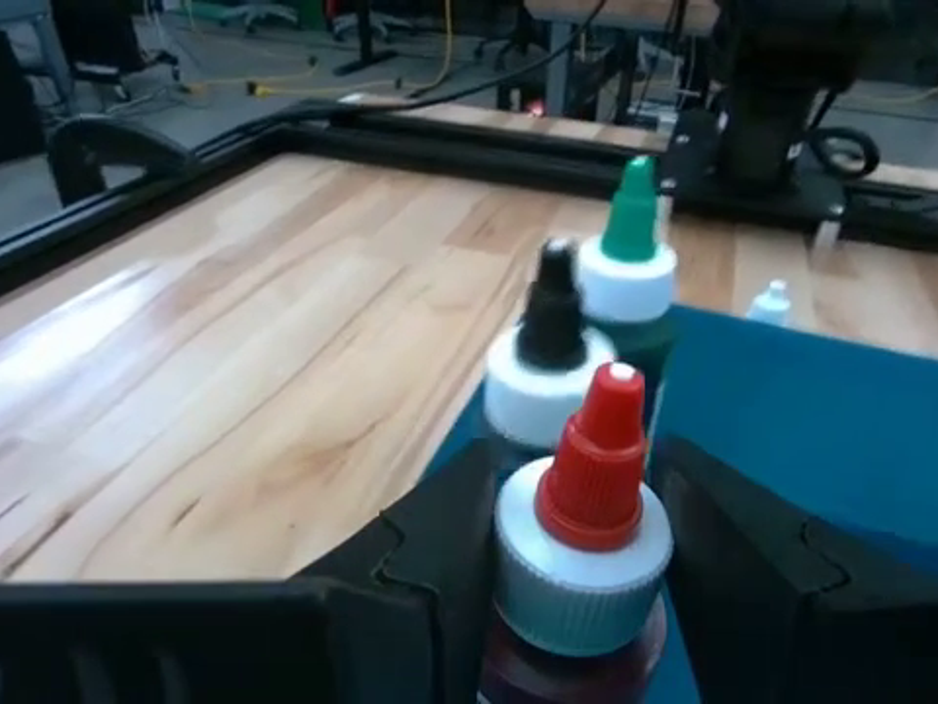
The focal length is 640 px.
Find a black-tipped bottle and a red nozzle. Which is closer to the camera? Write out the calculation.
Black-tipped bottle: at (548, 352), depth ≈ 12.6 cm
Red nozzle: at (591, 480), depth ≈ 8.4 cm
Compare the depths: 8.4 < 12.6
Answer: red nozzle
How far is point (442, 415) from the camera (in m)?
0.264
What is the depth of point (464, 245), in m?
0.390
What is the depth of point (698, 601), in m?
0.083
